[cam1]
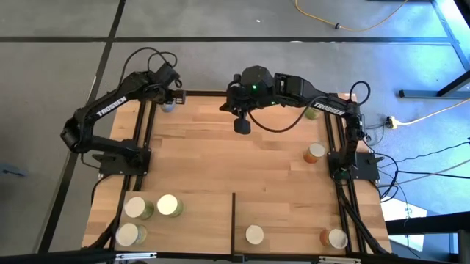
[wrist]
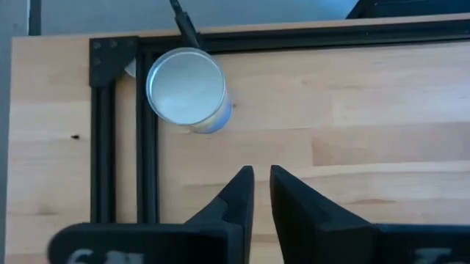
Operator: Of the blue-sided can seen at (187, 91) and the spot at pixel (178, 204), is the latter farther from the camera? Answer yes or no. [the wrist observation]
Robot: Yes.
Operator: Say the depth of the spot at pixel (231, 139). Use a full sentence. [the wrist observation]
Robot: The estimated depth of the spot at pixel (231, 139) from the camera is 0.296 metres.
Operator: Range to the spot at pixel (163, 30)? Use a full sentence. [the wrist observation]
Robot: From the lens, the spot at pixel (163, 30) is about 0.302 metres away.
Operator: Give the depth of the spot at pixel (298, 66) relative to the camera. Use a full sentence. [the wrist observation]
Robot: From the lens, the spot at pixel (298, 66) is about 0.300 metres away.
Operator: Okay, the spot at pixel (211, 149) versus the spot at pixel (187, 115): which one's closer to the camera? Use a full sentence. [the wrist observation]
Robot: Between the spot at pixel (211, 149) and the spot at pixel (187, 115), the lens is nearest to the spot at pixel (187, 115).
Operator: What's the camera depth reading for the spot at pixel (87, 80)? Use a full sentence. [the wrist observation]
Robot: The photo places the spot at pixel (87, 80) at a depth of 0.306 metres.
